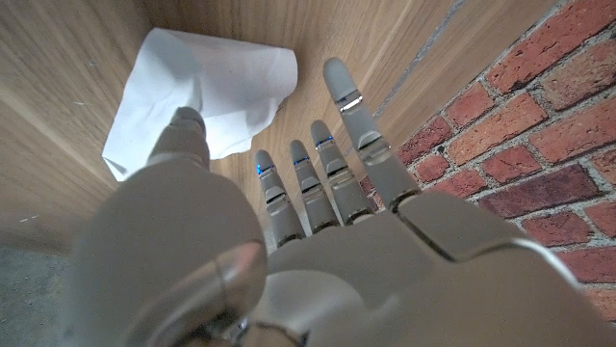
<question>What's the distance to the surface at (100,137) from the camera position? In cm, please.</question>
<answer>16.0 centimetres.</answer>
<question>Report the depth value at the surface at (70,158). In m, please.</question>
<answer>0.163 metres.</answer>
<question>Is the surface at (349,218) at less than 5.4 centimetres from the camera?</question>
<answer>No.</answer>
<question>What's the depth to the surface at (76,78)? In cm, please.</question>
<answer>12.2 centimetres.</answer>
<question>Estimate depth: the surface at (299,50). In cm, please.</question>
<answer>17.7 centimetres.</answer>
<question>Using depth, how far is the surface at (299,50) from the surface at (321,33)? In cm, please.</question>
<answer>2.1 centimetres.</answer>
